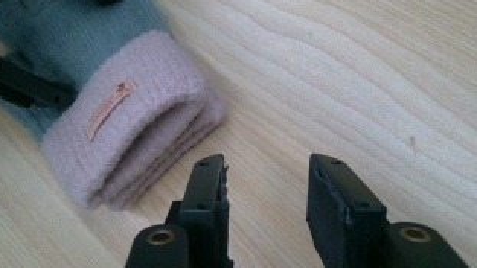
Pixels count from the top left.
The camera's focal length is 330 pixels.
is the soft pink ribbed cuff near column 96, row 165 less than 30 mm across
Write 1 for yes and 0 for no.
0
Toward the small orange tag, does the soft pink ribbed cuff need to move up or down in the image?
up
